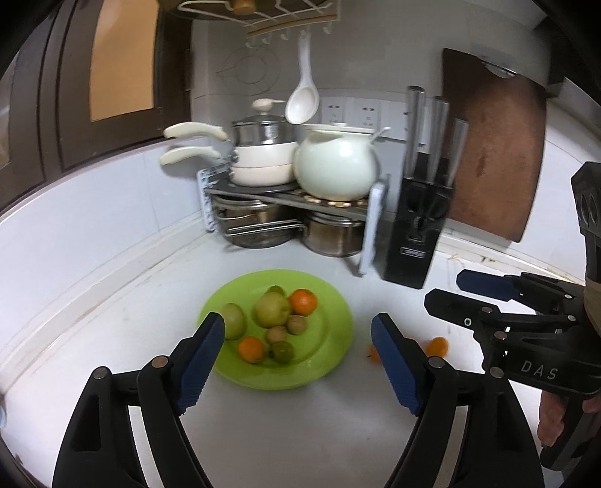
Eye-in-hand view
(1) Not the length, the width: how wide is the green apple?
Solution: The green apple: about 0.050 m.
(2) Estimate depth: the black knife block.
Solution: 0.341 m, roughly.
(3) So how far away from us is the white teapot in this picture?
Solution: Estimated at 0.334 m.
(4) Which is closer to where the photo was taken from, the pot rack or the loose orange?
Solution: Closer: the loose orange
(5) how far away is the lime green plate from the camera in this shot
Solution: Close to 0.258 m.
